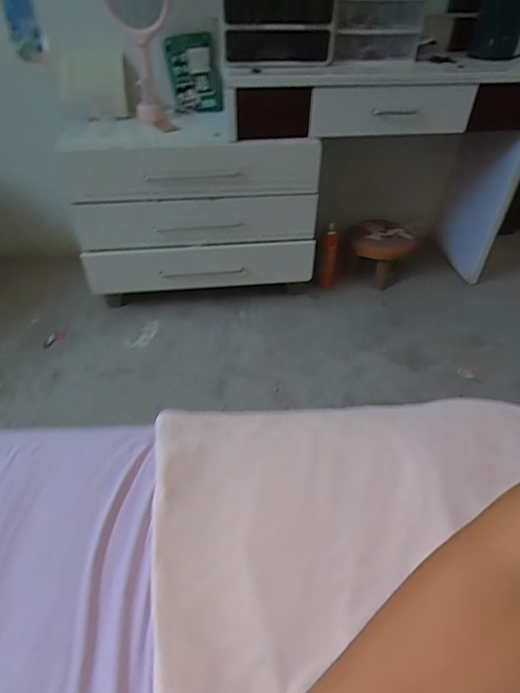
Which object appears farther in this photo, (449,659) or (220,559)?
(220,559)

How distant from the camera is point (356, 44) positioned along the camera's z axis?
5.471 feet

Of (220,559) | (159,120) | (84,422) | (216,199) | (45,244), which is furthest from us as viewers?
(45,244)

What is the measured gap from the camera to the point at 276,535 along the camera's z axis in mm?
484

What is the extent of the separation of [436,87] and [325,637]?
1550mm

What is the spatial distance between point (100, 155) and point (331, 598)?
55.86 inches

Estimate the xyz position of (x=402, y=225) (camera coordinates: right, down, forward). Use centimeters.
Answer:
(57.0, -48.3, 173.3)

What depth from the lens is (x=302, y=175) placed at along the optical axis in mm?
1424

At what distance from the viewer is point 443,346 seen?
1504 millimetres

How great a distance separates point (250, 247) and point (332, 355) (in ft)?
1.556

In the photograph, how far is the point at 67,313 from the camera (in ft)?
5.122

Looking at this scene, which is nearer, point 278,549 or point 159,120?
point 278,549

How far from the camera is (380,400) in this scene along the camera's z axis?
1.342 m

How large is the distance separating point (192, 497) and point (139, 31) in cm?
150.1

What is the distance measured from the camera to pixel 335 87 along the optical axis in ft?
4.543

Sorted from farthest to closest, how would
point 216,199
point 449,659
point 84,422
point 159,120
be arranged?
1. point 159,120
2. point 216,199
3. point 84,422
4. point 449,659

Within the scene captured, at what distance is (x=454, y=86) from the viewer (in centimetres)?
139.4

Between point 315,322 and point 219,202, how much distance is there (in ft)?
1.809

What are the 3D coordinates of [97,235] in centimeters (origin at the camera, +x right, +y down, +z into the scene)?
(-56.1, -38.4, 149.8)

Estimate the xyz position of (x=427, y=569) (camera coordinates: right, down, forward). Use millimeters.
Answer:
(108, 144, 279)

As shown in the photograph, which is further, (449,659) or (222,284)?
(222,284)

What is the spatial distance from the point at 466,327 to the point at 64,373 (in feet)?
4.676

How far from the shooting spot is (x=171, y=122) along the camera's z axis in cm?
156.1
